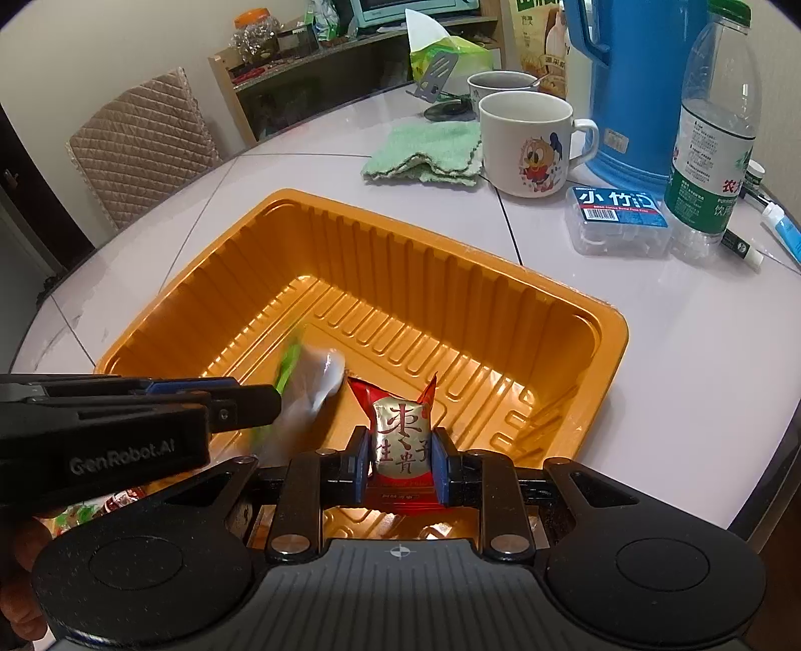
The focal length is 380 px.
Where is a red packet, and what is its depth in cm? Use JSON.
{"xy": [401, 482], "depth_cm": 12.7}
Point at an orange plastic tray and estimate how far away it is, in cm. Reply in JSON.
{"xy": [524, 353], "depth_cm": 20.4}
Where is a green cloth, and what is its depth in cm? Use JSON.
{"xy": [429, 152], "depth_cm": 33.9}
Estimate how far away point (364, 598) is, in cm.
4.5
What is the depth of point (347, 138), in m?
0.465
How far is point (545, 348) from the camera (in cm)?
19.0
